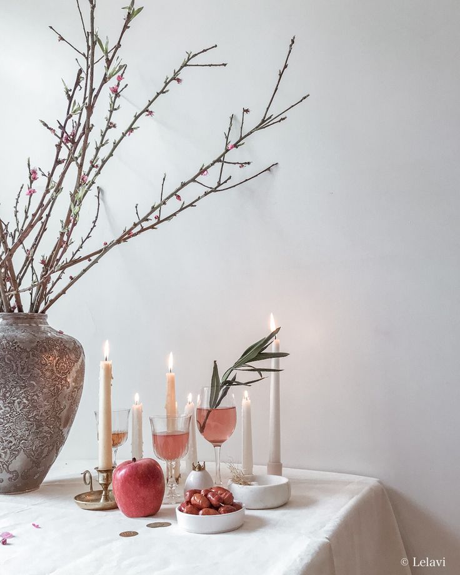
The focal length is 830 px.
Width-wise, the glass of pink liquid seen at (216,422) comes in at 0.06 m.
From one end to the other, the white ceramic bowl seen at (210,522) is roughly 0.09 m.
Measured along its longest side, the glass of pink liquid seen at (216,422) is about 0.15 m.
